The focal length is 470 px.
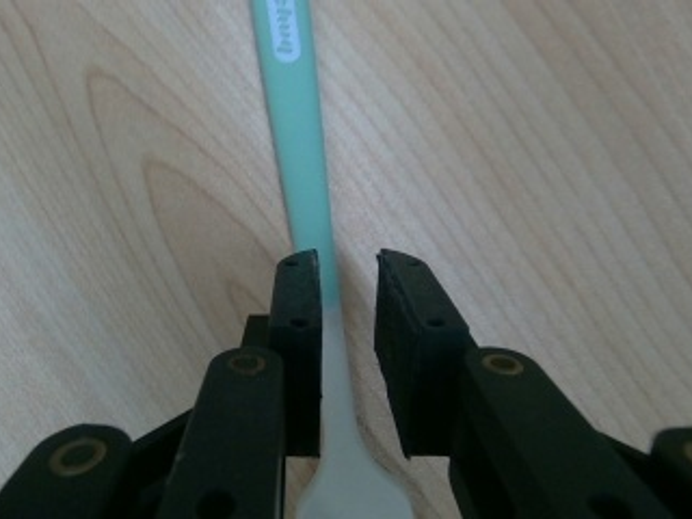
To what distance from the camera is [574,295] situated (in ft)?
0.456

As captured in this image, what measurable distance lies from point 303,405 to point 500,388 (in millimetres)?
30

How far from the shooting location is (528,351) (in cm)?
13.7

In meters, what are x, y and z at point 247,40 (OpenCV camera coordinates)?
(-0.027, -0.060, 0.126)

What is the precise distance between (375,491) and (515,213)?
8.4 centimetres

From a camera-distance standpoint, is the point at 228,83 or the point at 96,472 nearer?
the point at 96,472

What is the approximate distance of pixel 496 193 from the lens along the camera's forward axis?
0.136 metres

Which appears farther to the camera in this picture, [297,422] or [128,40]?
[128,40]

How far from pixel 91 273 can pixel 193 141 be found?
4.5 cm

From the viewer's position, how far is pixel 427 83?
133 millimetres

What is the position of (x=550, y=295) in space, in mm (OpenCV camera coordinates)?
(58, 10, 138)

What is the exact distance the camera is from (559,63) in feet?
0.454

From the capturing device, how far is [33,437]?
0.388 ft

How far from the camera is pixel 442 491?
13.4 cm

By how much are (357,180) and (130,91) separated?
0.217 ft

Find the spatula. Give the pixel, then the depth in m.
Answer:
(305, 163), 0.124 m

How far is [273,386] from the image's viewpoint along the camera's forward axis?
0.064 meters

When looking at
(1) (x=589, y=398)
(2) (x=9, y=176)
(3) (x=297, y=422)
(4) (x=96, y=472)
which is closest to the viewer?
(4) (x=96, y=472)
